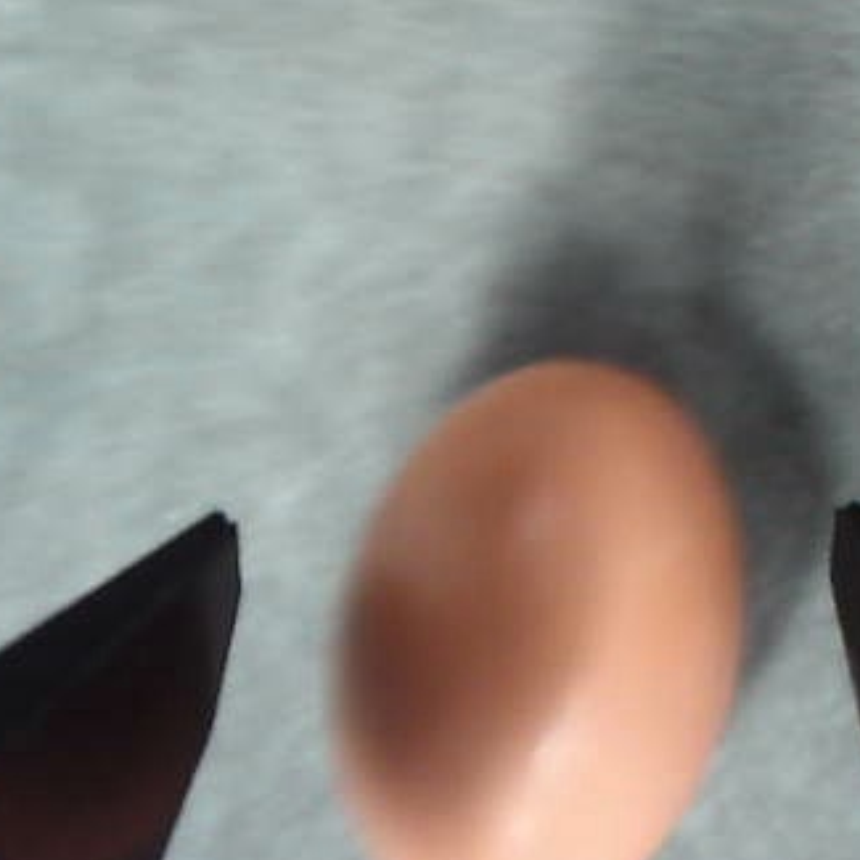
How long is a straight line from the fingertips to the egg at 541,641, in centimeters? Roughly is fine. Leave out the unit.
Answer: 1
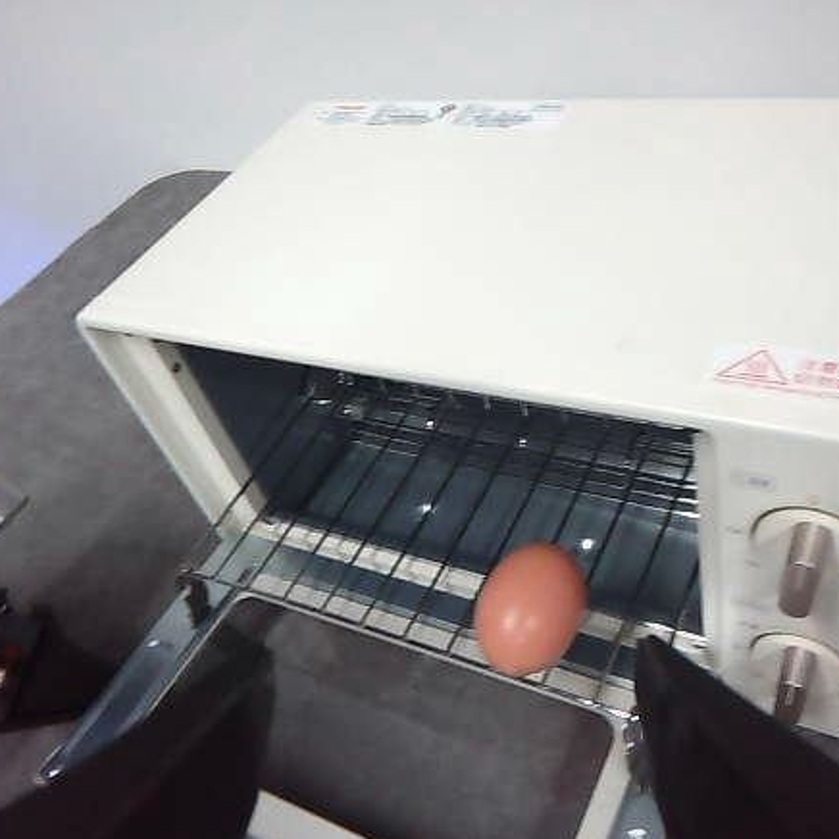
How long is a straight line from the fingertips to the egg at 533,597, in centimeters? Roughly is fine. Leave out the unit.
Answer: 24
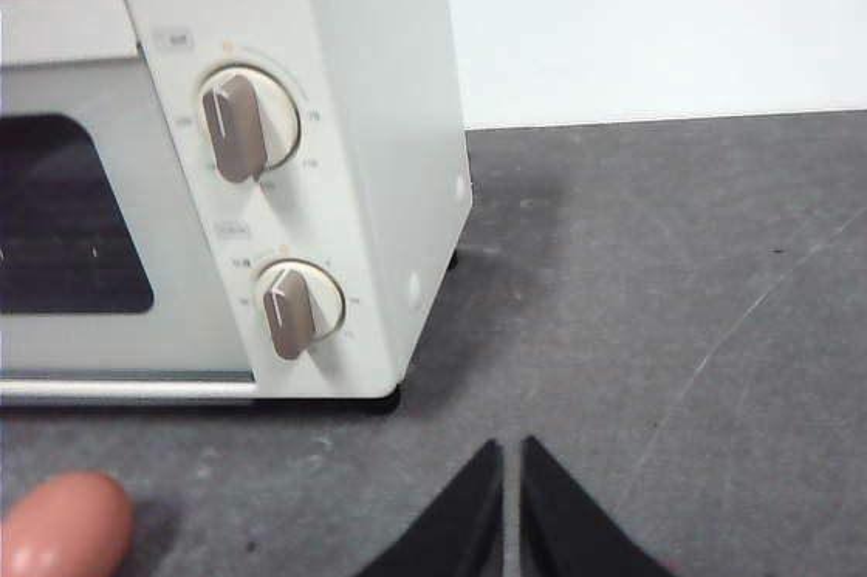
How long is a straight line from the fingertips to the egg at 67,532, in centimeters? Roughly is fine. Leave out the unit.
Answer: 20
